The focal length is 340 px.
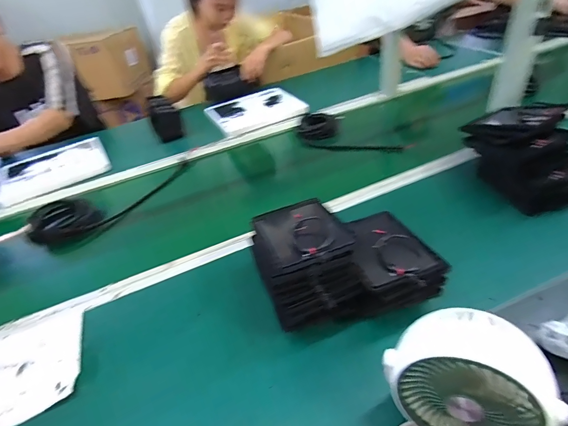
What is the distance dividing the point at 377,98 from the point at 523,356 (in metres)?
1.037

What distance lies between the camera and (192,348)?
534mm

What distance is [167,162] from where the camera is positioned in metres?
1.000

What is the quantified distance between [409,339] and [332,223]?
20.1 cm

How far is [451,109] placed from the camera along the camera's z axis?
191.3 cm

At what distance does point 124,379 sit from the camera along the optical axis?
19.45 inches

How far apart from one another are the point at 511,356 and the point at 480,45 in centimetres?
183.9

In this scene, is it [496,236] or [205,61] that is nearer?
[496,236]

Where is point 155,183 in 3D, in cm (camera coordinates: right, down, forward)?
(-35.9, -7.9, 97.8)

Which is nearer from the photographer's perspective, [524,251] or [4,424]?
[4,424]

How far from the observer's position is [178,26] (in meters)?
1.403

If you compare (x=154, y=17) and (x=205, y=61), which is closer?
(x=205, y=61)

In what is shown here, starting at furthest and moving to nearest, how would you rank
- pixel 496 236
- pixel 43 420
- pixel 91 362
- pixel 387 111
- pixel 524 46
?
pixel 387 111
pixel 524 46
pixel 496 236
pixel 91 362
pixel 43 420

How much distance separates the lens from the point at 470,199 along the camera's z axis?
679 millimetres

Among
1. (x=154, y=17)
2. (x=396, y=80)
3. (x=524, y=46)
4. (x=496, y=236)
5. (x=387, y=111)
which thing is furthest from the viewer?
(x=154, y=17)

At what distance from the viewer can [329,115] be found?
3.574 feet

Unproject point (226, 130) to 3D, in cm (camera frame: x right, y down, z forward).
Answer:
(-18.6, -26.8, 115.0)

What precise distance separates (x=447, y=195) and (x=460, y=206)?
3.4 cm

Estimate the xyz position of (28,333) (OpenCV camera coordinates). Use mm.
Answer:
(-431, 207, 581)

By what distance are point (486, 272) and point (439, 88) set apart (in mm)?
1533

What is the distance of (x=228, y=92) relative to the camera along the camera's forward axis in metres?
1.450

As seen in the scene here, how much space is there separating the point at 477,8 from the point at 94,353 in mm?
2713

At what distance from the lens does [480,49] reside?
165.8 cm
